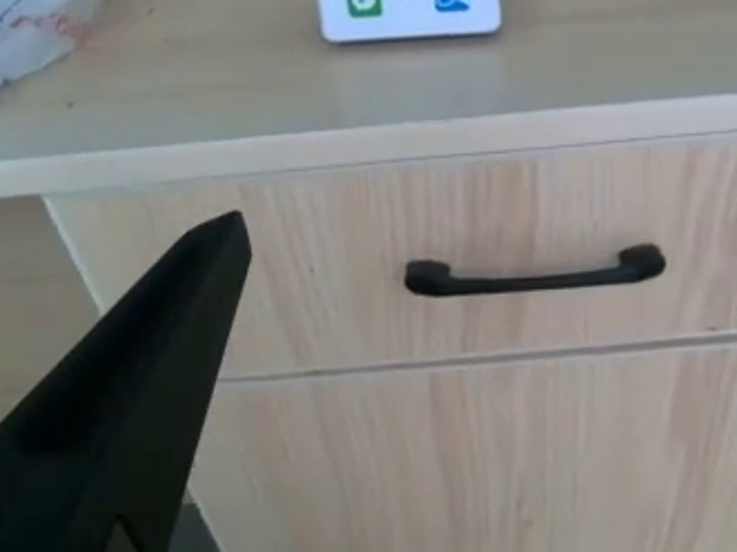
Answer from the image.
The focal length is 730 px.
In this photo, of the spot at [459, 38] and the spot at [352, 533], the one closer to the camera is the spot at [459, 38].
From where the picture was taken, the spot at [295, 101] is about 358 millimetres away.
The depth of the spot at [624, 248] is 372 millimetres.
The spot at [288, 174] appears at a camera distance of 345 millimetres.
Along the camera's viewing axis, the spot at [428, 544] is 536 millimetres out.
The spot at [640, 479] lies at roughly 486 millimetres from the camera.
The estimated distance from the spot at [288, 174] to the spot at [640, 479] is 326 millimetres.
